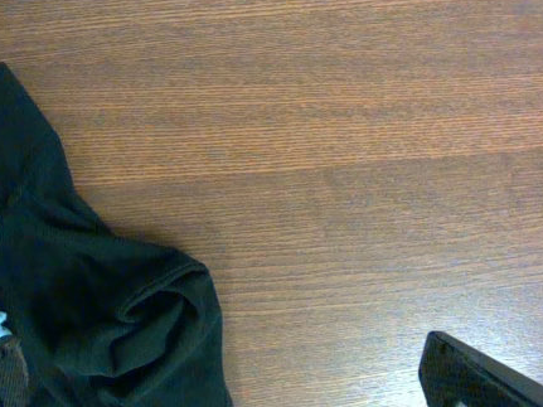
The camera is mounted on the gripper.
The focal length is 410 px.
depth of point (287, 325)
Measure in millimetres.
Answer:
300 mm
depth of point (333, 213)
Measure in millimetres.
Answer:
313 mm
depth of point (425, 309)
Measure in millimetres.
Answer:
320 mm
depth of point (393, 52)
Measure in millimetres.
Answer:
331 mm
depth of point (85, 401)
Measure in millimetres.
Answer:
248 mm
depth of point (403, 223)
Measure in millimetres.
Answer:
322 mm
